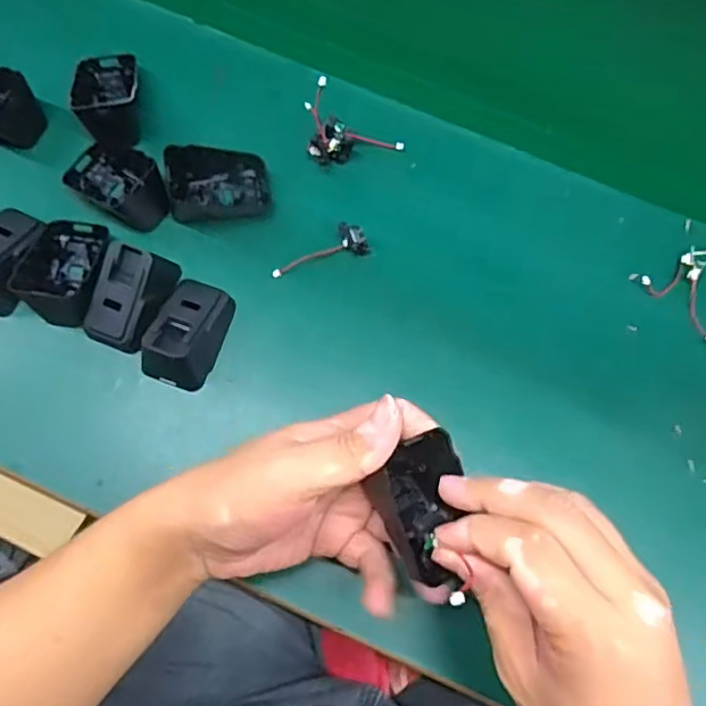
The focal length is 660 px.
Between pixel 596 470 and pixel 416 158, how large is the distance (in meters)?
0.248

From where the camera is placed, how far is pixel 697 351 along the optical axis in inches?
17.27

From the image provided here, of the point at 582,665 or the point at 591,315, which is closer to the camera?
the point at 582,665

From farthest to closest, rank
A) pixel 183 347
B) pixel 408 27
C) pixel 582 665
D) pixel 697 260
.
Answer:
pixel 408 27 > pixel 697 260 > pixel 183 347 > pixel 582 665

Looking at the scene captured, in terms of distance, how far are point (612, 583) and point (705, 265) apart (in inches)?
10.75

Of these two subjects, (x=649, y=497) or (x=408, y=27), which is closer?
(x=649, y=497)

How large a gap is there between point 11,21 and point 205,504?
40.9 centimetres

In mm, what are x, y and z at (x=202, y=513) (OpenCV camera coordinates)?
(-72, 77, 316)

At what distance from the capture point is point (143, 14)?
49.9cm

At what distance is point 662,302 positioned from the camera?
44.7 centimetres

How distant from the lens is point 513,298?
1.522 feet

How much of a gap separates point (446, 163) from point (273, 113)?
0.428 feet

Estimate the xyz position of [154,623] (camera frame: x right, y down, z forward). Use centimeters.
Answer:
(-10.5, 14.2, 34.7)

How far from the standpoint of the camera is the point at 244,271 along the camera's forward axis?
452 mm

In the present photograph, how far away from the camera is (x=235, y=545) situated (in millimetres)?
321

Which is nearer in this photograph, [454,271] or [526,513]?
[526,513]

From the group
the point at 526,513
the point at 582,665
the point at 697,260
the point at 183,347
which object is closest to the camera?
the point at 582,665

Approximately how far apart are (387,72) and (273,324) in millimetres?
256

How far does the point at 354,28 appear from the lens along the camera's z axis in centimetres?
54.5

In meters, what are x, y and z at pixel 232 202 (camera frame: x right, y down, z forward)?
(-0.085, -0.105, 0.464)

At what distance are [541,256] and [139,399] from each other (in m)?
0.292

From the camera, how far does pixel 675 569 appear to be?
412 millimetres

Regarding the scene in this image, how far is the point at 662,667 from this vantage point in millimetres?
262
